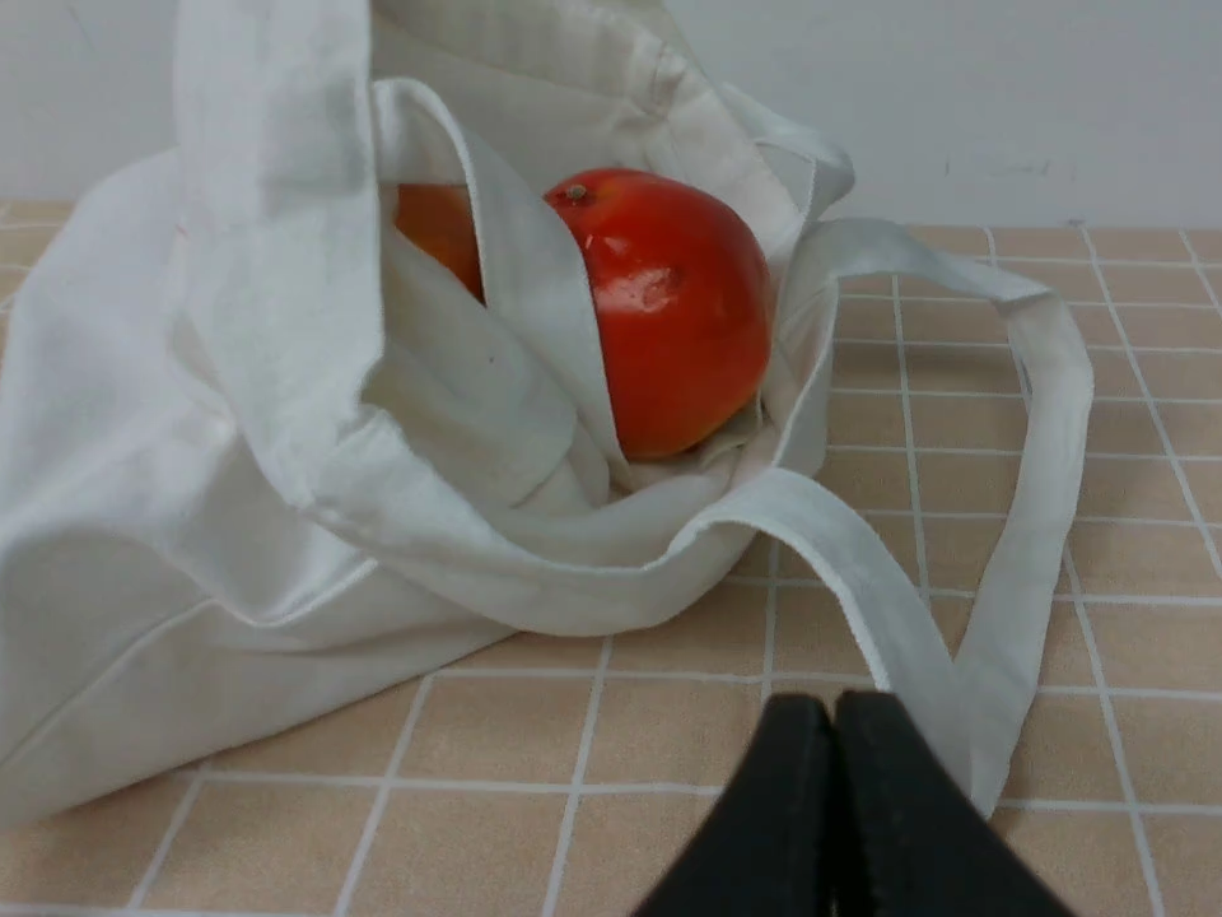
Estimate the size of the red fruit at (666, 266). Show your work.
True size ≈ 7.6 cm
Edge pixels: (637, 171), (716, 429)
Apparent size = √((716 - 637)² + (429 - 171)²) = 270 px
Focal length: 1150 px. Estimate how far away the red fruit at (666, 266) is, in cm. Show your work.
Distance from the camera = focal length × true size / apparent size = 1150 × 7.6 / 270 = 32.4 cm
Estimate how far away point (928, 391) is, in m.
0.48
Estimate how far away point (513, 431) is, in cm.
27.9
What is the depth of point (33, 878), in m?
0.28
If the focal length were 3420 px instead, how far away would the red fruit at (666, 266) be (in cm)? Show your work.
Distance from the camera = focal length × true size / apparent size = 3420 × 7.6 / 270 = 96.3 cm
